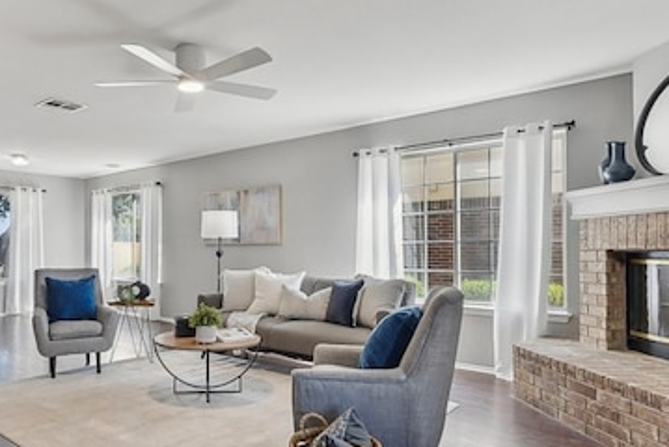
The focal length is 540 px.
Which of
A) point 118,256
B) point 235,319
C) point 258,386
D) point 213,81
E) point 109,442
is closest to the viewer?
point 109,442

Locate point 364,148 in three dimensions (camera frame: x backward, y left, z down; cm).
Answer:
(-595, -27, -80)

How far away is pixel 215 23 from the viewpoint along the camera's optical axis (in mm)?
3148

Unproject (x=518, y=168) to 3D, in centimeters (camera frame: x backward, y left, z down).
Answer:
(-489, -149, -45)

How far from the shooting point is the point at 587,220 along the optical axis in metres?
4.44

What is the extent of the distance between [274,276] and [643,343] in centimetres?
326

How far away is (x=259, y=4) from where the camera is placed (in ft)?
9.74

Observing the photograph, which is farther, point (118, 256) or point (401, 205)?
point (118, 256)

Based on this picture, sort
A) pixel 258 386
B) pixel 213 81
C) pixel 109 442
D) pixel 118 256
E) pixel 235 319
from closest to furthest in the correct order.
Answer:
1. pixel 109 442
2. pixel 213 81
3. pixel 258 386
4. pixel 235 319
5. pixel 118 256

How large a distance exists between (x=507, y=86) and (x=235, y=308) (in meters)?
3.37

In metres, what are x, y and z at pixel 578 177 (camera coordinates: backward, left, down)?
(-4.80, -1.91, -0.36)

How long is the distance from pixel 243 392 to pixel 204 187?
4.07 metres

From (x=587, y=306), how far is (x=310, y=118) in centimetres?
299

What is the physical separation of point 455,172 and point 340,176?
127 cm

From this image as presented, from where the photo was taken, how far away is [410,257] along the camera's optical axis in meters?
5.68

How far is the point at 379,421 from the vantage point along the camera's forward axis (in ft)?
8.33

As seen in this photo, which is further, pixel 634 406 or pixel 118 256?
pixel 118 256

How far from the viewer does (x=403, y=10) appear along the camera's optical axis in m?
3.20

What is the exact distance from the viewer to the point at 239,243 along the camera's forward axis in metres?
7.03

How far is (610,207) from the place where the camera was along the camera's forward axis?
4.15 metres

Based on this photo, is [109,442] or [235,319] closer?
[109,442]

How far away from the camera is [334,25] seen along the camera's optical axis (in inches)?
131

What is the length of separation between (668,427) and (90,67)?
13.5 ft
